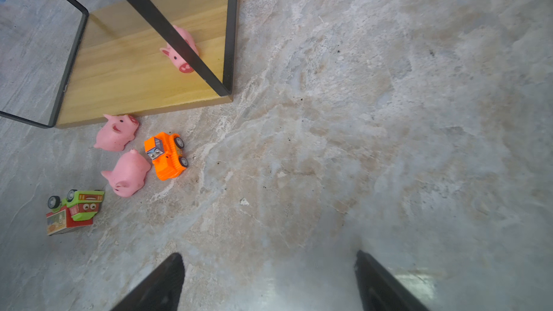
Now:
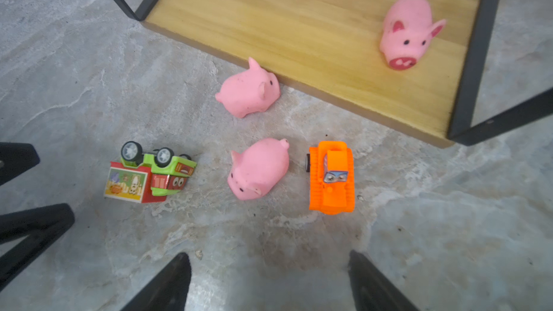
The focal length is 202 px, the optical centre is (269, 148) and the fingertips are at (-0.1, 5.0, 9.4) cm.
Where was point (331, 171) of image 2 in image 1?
[149, 151]
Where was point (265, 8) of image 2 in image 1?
[117, 78]
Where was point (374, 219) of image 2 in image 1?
[204, 165]
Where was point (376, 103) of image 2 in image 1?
[184, 98]
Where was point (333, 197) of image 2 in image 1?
[159, 165]
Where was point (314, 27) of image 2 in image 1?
[145, 73]
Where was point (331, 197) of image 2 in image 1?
[158, 166]
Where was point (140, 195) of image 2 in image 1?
[64, 223]
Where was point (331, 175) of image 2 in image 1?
[151, 154]
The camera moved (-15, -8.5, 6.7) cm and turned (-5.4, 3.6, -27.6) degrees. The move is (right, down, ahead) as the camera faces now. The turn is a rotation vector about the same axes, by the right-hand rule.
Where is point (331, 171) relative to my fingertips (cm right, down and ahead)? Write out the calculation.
In image 1: (149, 151)
Lens distortion: small
Corrected for the turn = (149, 151) rotated by (5.4, -3.6, 27.6) degrees = (147, 70)
Shift in x = 147 - 331 = -184 px
Pixels from centre = 147 - 269 = -122 px
Depth = (focal length * move right - pixels from centre * move ahead) / shift = (202 * (-15) - (-122) * 6.7) / (-184) = (-3030 - (-817.4)) / (-184) = -2212.6 / (-184) = 12.0 cm
Right of the camera = (x - centre x) * depth / focal length = (331 - 269) * 12.0 / 202 = 3.7 cm
Down from the camera = (y - centre y) * depth / focal length = (171 - 148) * 12.0 / 202 = 1.4 cm
From the fingertips = (right, down, depth) - fingertips = (3.7, 1.4, 12.0) - (-0.1, 5.0, 9.4) = (3.8, -3.6, 2.6) cm
Between the fingers? no
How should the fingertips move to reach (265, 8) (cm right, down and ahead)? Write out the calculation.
In image 1: (117, 78)
Lens distortion: small
Corrected for the turn = (117, 78) rotated by (5.4, -3.6, 27.6) degrees = (148, -21)
Shift in x = 148 - 265 = -117 px
Pixels from centre = 148 - 269 = -121 px
Depth = (focal length * move right - pixels from centre * move ahead) / shift = (202 * (-15) - (-121) * 6.7) / (-117) = (-3030 - (-810.7)) / (-117) = -2219.3 / (-117) = 19.0 cm
Right of the camera: about -0.4 cm
Down from the camera: about -12.4 cm
From the fingertips = (right, down, depth) - fingertips = (-0.4, -12.4, 19.0) - (-0.1, 5.0, 9.4) = (-0.3, -17.4, 9.6) cm
Between the fingers? no
